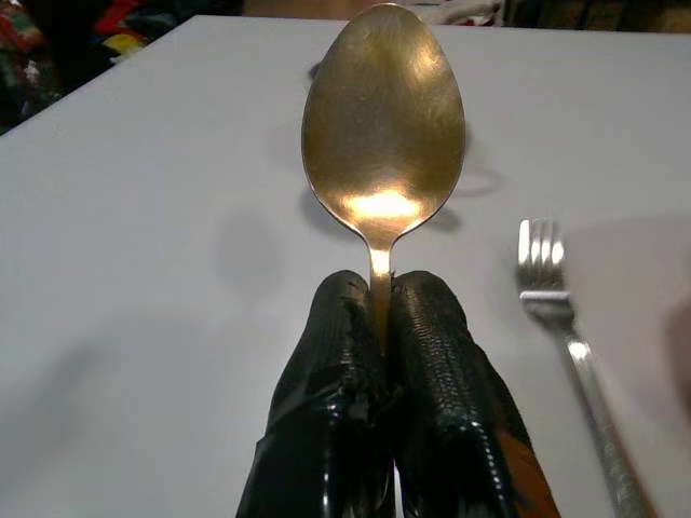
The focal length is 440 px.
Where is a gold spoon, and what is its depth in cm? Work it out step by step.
Pixel: (383, 120)
Opposite edges: (302, 143), (443, 202)
Apparent size = sqrt((443 - 302)^2 + (202 - 143)^2) = 153 px
Actual size ≈ 4.3 cm
Distance from the camera = focal length * actual size / apparent size = 440 * 4.3 / 153 = 12.4 cm
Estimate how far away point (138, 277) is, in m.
0.251
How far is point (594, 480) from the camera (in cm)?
16.4
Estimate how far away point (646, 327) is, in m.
0.216
